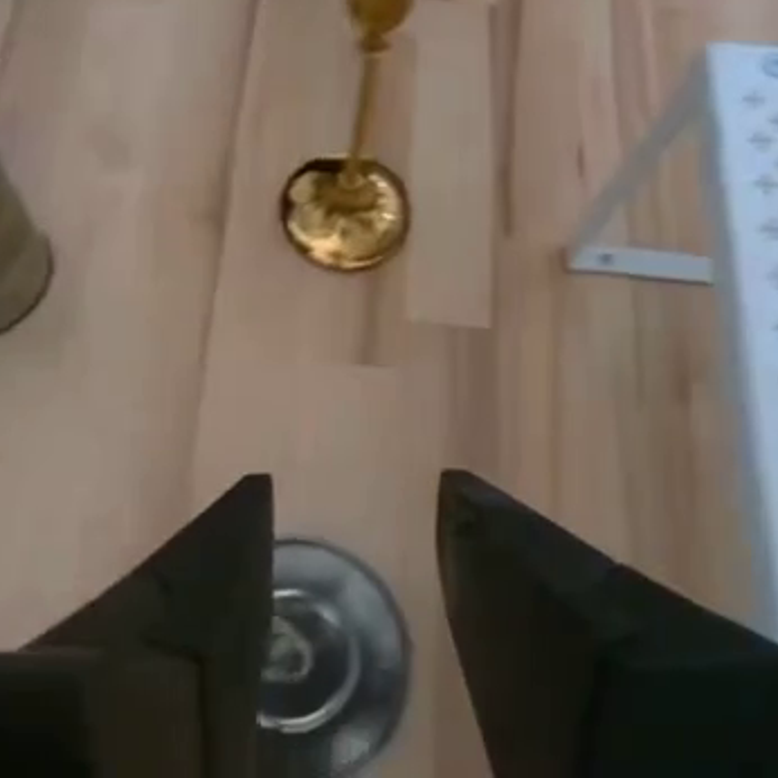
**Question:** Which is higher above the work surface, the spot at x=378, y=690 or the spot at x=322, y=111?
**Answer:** the spot at x=378, y=690

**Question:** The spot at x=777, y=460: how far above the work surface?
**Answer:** 13.4 cm

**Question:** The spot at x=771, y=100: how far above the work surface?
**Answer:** 13.4 cm

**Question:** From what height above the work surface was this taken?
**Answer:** 32.8 cm

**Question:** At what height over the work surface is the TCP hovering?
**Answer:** 21.9 cm

